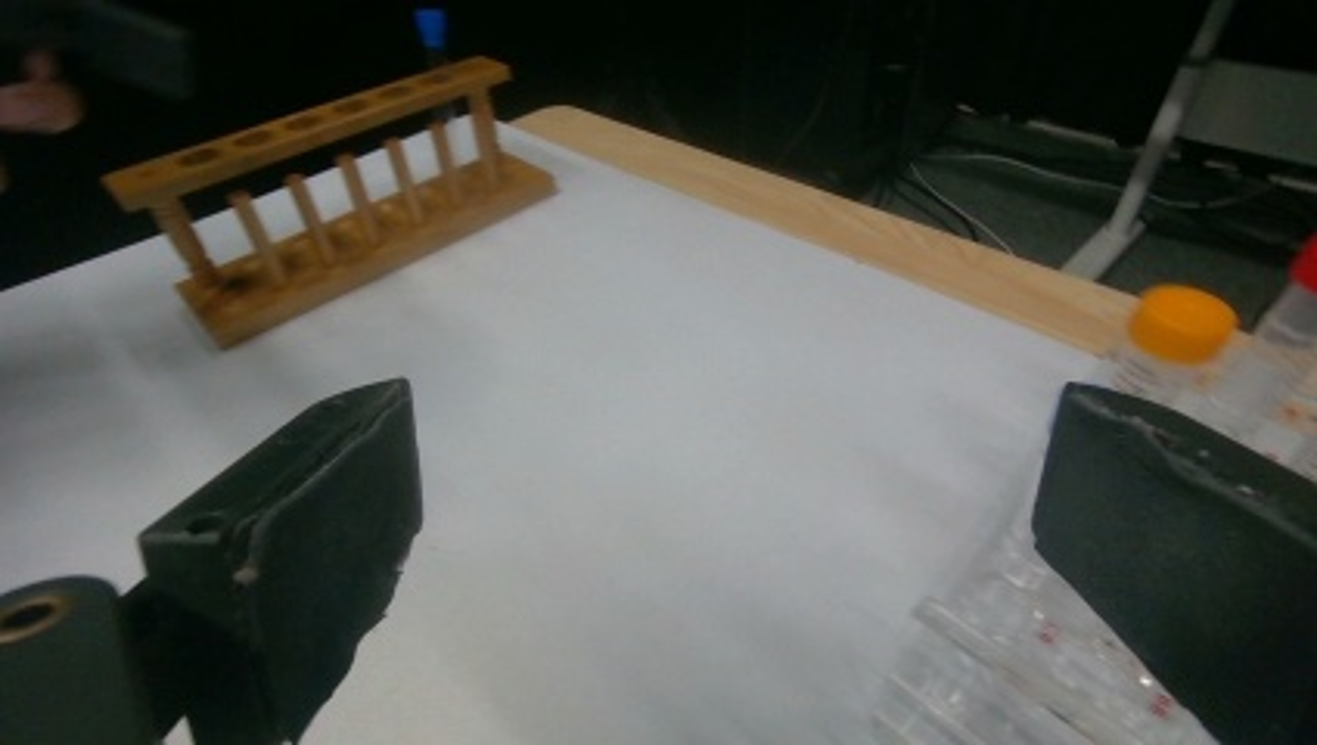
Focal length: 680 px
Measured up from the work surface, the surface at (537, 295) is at 0.0 inches.
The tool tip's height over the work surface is 5.9 inches.
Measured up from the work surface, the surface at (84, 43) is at 6.5 inches.
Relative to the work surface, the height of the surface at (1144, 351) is 4.3 inches.
